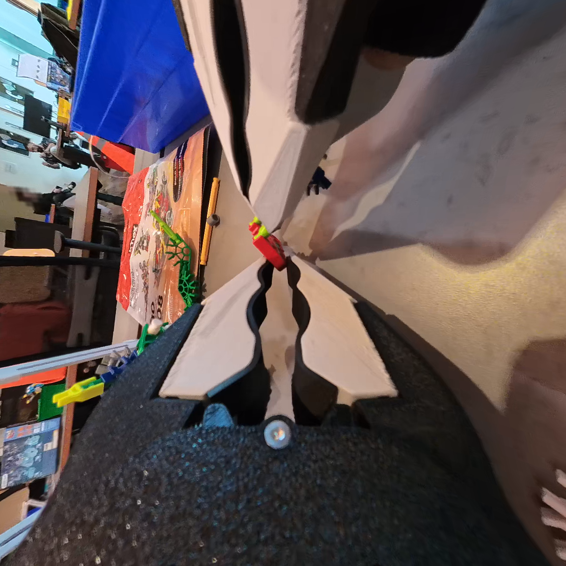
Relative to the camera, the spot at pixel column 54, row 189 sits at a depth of 467cm.
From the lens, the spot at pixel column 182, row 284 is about 24cm away.
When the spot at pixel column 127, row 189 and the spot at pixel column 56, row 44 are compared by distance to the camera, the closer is the spot at pixel column 127, row 189.
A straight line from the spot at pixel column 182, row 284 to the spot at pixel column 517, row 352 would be 24cm long.
